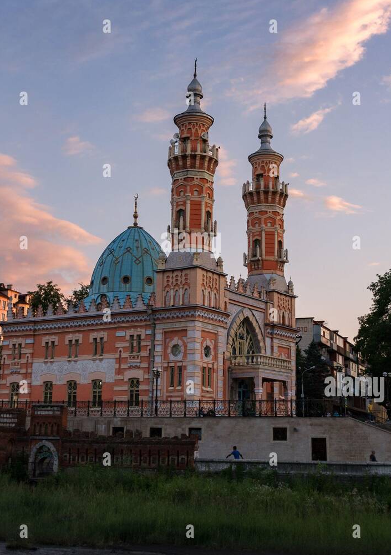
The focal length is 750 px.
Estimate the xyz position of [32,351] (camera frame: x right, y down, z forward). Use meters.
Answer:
(-12.59, 5.69, 58.36)

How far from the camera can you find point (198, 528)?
27.1 meters

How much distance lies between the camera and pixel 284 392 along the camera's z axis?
186ft

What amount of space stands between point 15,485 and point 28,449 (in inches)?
218

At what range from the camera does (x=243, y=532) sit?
26.7m

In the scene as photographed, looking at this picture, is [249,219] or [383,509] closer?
[383,509]

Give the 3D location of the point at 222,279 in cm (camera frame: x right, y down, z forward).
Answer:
(184, 17, 5224)

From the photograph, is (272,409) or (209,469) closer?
(209,469)

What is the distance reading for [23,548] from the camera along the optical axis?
25504mm

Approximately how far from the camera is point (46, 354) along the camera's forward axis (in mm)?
57529

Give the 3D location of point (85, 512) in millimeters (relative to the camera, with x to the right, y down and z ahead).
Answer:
(-4231, 9048, 29107)

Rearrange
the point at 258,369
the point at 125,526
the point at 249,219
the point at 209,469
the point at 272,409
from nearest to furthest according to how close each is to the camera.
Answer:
1. the point at 125,526
2. the point at 209,469
3. the point at 272,409
4. the point at 258,369
5. the point at 249,219

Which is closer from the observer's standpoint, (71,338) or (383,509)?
(383,509)

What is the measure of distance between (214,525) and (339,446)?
1394 centimetres

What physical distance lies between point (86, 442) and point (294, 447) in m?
11.2

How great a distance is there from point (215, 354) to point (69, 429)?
1100cm

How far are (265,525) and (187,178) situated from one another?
3114 cm

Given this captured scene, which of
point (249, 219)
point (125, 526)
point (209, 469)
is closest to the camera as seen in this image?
point (125, 526)

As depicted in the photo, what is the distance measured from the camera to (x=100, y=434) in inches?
1745

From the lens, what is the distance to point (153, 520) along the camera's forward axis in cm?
2790

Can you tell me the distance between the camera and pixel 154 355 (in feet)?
166

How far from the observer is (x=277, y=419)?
41.0 metres

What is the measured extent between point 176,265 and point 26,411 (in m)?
13.7
